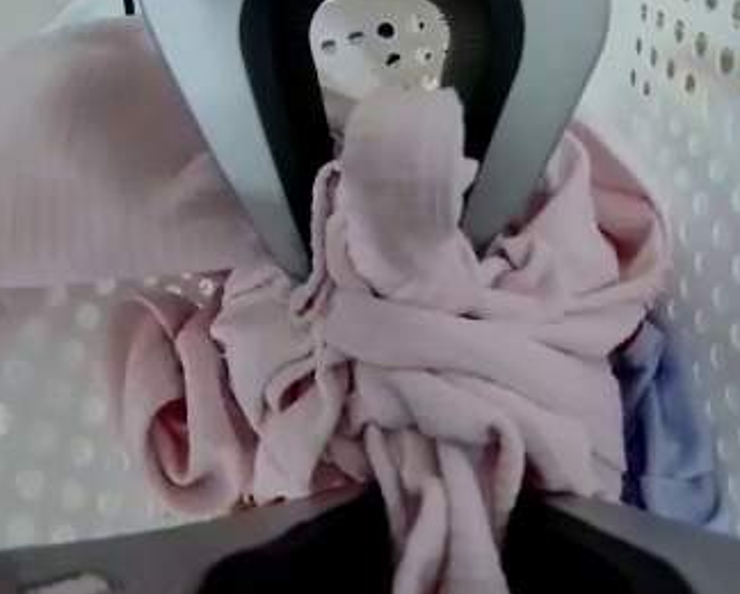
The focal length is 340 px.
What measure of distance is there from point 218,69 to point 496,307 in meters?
0.09

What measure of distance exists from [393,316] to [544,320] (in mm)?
43

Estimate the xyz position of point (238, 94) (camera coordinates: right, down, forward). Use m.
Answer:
(-0.032, -0.047, 0.075)

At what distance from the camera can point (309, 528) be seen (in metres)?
0.07

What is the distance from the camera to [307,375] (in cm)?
11.0

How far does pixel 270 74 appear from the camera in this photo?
7.6 cm

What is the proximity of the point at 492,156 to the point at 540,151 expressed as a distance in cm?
1.1

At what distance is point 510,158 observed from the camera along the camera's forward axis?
0.235 feet

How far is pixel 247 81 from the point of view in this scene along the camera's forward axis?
0.240ft

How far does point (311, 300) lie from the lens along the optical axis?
11.1cm

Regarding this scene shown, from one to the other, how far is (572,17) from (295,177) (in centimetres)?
7.3

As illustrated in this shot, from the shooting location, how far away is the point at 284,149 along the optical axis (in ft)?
0.28

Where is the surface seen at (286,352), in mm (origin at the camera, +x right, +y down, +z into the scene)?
(-27, 18, 113)

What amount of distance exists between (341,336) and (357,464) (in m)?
0.04

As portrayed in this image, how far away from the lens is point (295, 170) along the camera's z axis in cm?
8.9

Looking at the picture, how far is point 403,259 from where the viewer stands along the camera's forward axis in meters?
0.09

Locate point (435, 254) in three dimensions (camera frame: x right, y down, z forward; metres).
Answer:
(0.017, -0.012, 0.091)
